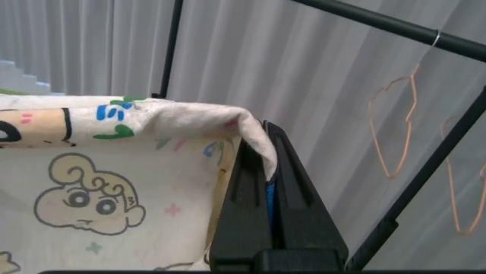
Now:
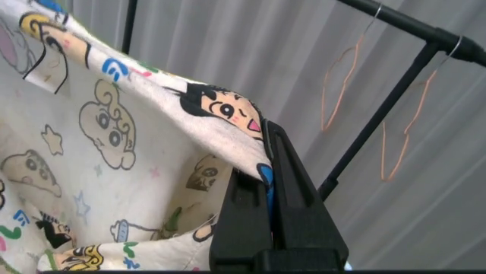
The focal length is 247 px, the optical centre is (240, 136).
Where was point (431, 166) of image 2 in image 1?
out of view
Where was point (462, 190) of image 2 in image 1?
out of view
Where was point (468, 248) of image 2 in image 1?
out of view
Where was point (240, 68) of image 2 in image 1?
[271, 97]
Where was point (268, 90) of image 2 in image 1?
[302, 118]
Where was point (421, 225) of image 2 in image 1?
out of view
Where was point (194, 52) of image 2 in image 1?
[225, 84]
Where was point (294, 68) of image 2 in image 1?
[328, 95]
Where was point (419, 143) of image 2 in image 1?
out of view
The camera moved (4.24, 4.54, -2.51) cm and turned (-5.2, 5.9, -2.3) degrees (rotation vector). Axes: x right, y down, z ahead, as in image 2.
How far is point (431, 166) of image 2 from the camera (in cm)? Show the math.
Match in image 1: out of view, so can't triangulate
Depth by eye ≈ 105.6 cm
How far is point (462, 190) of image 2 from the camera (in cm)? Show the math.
Match in image 1: out of view, so can't triangulate
Depth by eye ≈ 104.3 cm
